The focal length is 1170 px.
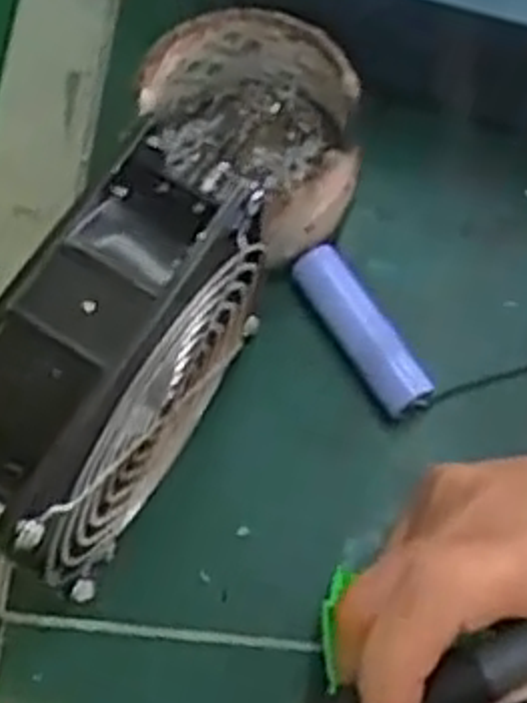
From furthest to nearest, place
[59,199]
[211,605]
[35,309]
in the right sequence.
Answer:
[59,199], [211,605], [35,309]

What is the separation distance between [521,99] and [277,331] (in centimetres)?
12.7

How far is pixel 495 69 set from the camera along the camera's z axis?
416mm

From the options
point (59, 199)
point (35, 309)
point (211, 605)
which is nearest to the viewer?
point (35, 309)

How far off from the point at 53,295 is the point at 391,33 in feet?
0.603

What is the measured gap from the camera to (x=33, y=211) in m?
0.442

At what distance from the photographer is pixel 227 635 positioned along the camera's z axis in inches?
15.56

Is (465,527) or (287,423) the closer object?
(465,527)

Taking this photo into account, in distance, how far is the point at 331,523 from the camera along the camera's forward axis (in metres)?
0.408

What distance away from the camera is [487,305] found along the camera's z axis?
1.421 ft

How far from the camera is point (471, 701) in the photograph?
0.316m

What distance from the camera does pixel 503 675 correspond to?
1.040 feet

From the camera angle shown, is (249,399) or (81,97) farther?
(81,97)

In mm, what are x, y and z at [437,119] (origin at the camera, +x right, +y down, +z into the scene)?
(70, -92, 458)

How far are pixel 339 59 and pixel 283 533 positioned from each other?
163mm

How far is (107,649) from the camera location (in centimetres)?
39.6

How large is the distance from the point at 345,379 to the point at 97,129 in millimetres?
139

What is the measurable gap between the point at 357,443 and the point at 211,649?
83 mm

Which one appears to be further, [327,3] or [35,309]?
[327,3]

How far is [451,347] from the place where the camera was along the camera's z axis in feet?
1.403

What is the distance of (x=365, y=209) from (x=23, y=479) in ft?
0.614

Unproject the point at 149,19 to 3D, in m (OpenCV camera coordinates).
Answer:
(-0.048, -0.138, 0.473)

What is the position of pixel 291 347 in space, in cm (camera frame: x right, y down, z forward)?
(1.0, -0.2, 42.2)
